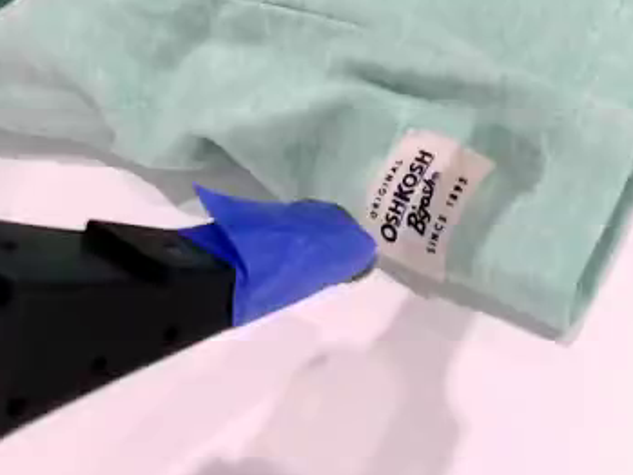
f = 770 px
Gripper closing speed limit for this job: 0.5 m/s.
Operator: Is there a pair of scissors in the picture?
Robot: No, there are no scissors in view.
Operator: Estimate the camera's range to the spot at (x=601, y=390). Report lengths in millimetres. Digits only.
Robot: 124
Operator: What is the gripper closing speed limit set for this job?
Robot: 0.5 m/s
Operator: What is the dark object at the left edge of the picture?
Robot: A black gripper finger
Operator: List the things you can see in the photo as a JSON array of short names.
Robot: ["pale green garment", "sewn label", "black gripper finger with blue covering on its tip", "white surface"]
